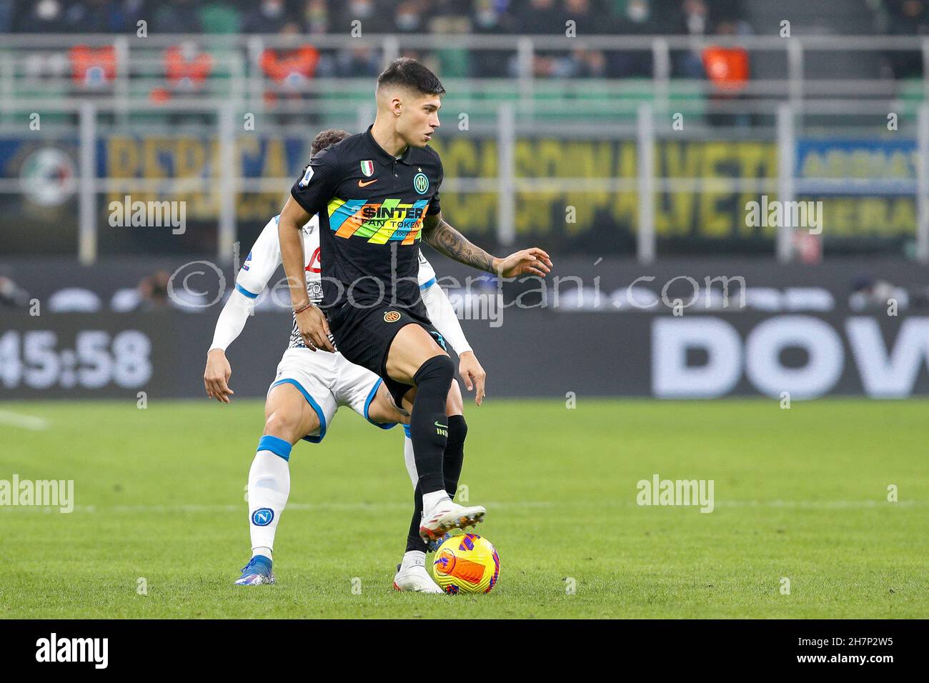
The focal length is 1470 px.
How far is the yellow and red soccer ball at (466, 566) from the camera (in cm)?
611.3
